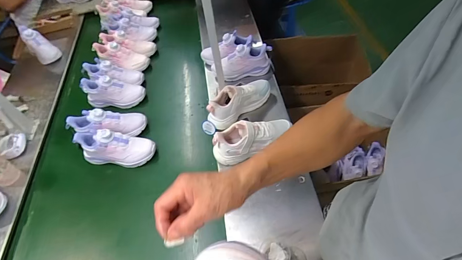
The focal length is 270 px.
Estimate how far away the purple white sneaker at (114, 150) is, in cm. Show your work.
Edges: (72, 141), (156, 150)
Physical size across the line of sight ≈ 24.7 cm
Size in the image = √((156 − 72)² + (150 − 141)²) = 84 px
Distance = focal length × physical size / size in the image = 270 × 24.7 / 84 = 79.4 cm
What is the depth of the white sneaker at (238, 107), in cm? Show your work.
Edges: (207, 119), (267, 80)
Physical size across the line of sight ≈ 22.0 cm
Size in the image = √((267 − 207)² + (119 − 80)²) = 72 px
Distance = focal length × physical size / size in the image = 270 × 22.0 / 72 = 82.5 cm
